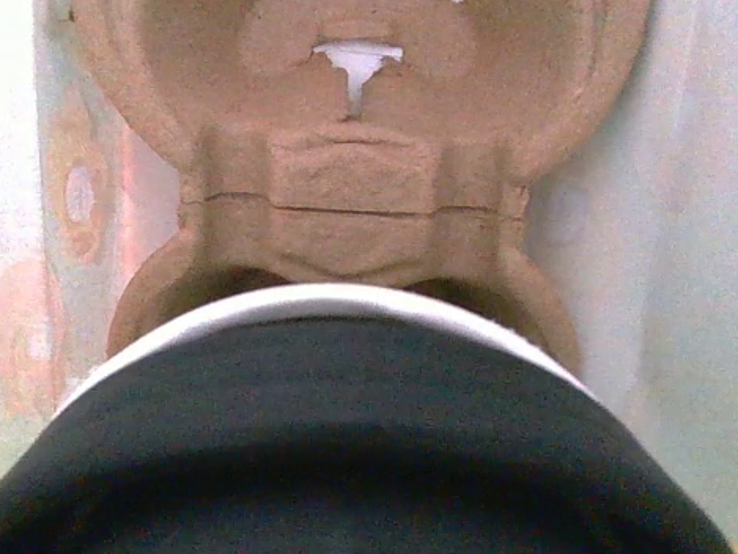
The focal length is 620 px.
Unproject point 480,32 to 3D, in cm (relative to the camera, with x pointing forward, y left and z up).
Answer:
(15.2, -2.6, 5.8)

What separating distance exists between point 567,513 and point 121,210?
0.453ft

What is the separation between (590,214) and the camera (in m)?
0.167

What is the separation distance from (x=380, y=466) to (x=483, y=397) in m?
0.013

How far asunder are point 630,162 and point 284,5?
0.312 ft

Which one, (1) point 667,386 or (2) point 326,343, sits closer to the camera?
(2) point 326,343

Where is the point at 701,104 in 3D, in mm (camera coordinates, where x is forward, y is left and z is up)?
(161, -82, 43)

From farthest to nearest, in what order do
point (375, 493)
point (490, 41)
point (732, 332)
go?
point (732, 332), point (490, 41), point (375, 493)

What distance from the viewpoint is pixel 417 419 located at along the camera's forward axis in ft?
0.192

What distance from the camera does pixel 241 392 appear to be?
0.201ft

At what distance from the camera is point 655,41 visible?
0.509 feet

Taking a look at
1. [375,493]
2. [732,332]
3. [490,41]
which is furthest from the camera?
[732,332]

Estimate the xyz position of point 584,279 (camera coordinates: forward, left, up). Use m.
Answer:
(0.171, -0.058, -0.001)

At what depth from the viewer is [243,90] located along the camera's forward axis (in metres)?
0.135

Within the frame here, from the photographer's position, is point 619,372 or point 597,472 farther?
point 619,372

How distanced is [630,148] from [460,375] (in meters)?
0.121

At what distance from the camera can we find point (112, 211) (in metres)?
0.162

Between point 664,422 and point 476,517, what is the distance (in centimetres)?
14.7

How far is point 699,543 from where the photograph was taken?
6.2 cm

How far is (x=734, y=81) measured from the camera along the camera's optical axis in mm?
160

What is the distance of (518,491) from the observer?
2.41 inches

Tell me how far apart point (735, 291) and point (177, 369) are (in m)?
0.159
